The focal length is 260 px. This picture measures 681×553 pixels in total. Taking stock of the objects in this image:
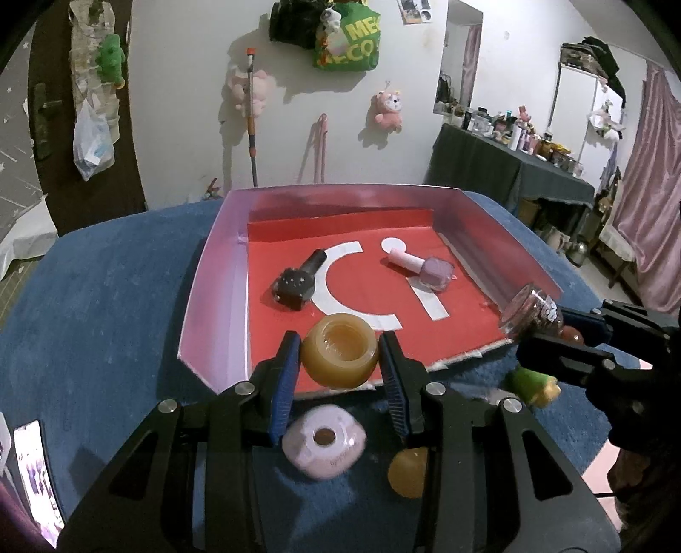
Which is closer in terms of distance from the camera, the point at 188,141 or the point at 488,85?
the point at 188,141

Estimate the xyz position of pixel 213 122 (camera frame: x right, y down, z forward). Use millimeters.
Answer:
(-637, -769, 1087)

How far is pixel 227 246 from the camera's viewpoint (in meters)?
0.255

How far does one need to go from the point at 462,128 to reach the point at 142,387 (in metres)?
1.769

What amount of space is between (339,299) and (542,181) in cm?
142.2

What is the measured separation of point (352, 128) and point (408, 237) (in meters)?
1.232

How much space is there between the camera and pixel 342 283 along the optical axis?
0.274 meters

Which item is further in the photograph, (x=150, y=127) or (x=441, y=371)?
(x=150, y=127)

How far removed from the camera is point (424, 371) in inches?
3.44

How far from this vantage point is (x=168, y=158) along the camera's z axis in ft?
3.672

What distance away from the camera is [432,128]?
1.412m

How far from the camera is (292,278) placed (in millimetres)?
247

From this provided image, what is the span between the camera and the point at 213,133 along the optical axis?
1.124 meters

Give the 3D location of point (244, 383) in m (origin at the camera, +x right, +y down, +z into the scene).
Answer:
(-0.031, 0.038, 0.079)

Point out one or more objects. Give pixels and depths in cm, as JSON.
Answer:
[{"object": "cluttered dark table", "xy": [510, 166], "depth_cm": 98.1}, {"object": "lilac square jar", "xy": [325, 442], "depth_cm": 13.5}, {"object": "amber ball-shaped cap", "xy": [408, 472], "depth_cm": 11.9}, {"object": "amber round jar", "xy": [340, 351], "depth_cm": 11.2}, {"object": "lilac nail polish bottle", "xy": [425, 268], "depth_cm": 27.5}, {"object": "red floor", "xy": [459, 323], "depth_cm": 23.9}]

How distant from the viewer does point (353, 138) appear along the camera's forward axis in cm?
135.6

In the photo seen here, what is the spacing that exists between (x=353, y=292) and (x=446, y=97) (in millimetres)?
1666

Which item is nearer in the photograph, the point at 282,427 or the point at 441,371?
the point at 282,427
